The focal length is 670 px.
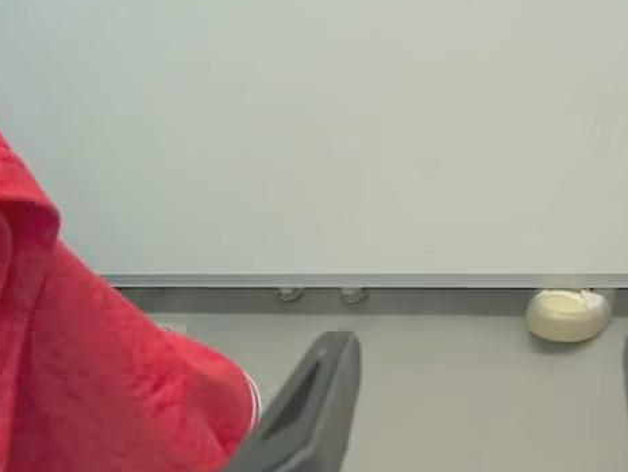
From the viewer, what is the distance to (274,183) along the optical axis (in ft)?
2.630

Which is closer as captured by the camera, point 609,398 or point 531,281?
point 609,398

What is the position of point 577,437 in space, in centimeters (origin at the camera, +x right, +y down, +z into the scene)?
(26.4, 20.4, 62.5)

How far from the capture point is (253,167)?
799 mm

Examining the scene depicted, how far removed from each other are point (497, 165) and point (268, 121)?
253 mm

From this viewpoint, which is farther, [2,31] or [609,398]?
[2,31]

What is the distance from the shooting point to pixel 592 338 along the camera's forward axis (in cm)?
73.9

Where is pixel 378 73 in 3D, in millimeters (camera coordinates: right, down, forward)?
(67, -163, 688)

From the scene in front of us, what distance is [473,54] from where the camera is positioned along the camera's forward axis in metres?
0.646

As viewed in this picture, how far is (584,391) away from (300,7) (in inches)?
19.36

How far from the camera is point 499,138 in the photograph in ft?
2.227

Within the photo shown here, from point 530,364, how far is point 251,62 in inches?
17.58

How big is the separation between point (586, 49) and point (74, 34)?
0.530m

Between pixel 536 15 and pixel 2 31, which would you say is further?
pixel 2 31

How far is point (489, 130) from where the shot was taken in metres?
0.678

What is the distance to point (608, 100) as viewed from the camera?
62.0cm

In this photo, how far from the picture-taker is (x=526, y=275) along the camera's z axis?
755mm

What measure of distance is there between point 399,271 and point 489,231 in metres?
0.128

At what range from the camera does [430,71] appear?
668mm

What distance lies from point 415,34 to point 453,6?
0.151 ft

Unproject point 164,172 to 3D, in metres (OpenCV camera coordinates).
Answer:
(-0.169, -0.072, 0.845)
